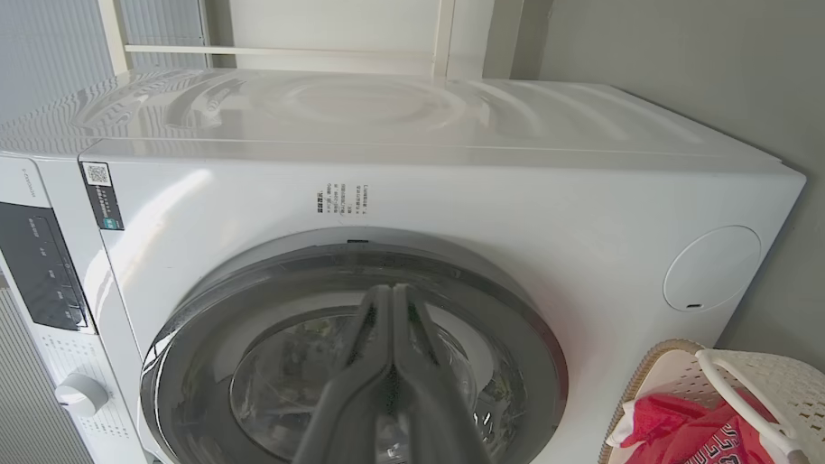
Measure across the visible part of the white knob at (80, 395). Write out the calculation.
Real size ~ 5.1 cm
Endpoints: (64, 379), (96, 411)
Apparent size = sqrt((96 - 64)**2 + (411 - 379)**2) = 45 px
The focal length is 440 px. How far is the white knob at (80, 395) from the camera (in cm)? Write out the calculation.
Depth = focal length * real size / apparent size = 440 * 5.1 / 45 = 49.9 cm
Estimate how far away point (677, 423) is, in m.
0.43
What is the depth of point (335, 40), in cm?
102.6
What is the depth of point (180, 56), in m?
1.03
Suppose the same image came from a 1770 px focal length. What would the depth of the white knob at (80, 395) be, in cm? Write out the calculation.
Depth = focal length * real size / apparent size = 1770 * 5.1 / 45 = 200.6 cm
